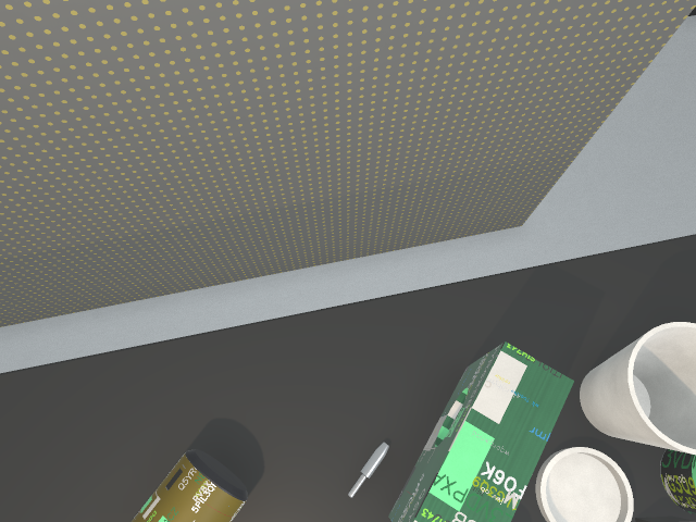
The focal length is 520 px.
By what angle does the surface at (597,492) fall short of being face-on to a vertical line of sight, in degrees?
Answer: Around 0°.
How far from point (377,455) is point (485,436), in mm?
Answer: Around 111 mm.
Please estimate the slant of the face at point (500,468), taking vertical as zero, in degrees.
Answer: Around 90°.
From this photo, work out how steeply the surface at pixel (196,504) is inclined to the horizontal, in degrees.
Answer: Around 10°.
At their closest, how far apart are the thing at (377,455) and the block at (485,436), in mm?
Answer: Around 22 mm.
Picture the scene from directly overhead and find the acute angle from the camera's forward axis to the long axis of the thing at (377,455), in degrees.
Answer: Around 37°.
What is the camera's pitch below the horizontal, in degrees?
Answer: Around 70°.
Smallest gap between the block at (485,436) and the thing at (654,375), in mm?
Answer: Around 35 mm.
